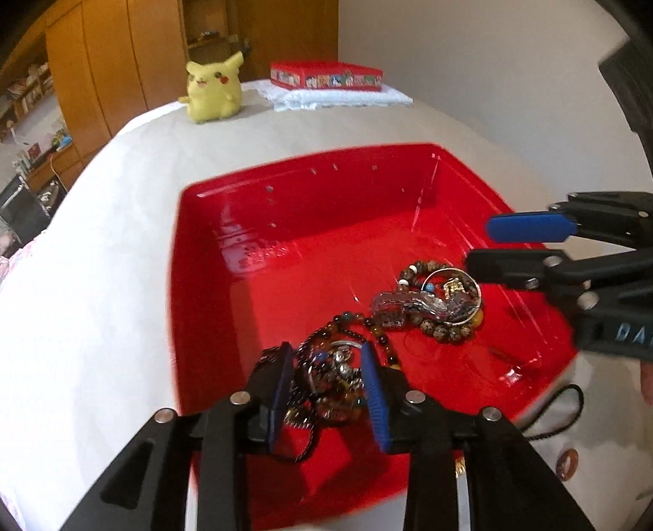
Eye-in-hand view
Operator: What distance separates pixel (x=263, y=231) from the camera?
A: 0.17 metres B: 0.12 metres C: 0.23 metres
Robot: C
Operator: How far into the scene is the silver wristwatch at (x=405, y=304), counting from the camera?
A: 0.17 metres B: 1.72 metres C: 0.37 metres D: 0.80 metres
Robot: A
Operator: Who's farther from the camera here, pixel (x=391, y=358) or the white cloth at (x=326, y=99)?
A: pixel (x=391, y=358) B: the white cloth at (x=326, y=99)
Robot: B
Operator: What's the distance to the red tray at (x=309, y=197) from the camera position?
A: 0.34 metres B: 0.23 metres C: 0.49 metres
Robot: B
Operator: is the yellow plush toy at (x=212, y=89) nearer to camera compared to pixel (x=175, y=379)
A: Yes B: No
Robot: B
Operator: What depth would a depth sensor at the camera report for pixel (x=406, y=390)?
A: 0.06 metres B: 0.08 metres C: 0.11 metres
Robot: B
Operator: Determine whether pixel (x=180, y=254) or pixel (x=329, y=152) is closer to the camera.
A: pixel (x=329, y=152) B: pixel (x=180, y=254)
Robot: B
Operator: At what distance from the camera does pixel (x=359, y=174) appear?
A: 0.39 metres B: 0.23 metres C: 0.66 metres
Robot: B
